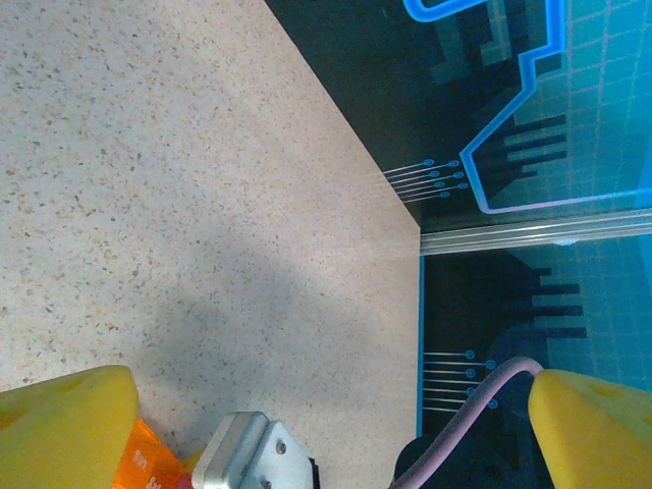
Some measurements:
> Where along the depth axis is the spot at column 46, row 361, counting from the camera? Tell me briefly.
The spot at column 46, row 361 appears at a camera distance of 21.7 centimeters.
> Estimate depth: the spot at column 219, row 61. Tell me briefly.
In camera coordinates, the spot at column 219, row 61 has a depth of 36.9 centimeters.
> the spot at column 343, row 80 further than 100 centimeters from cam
No.
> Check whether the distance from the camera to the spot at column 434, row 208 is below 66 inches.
Yes.
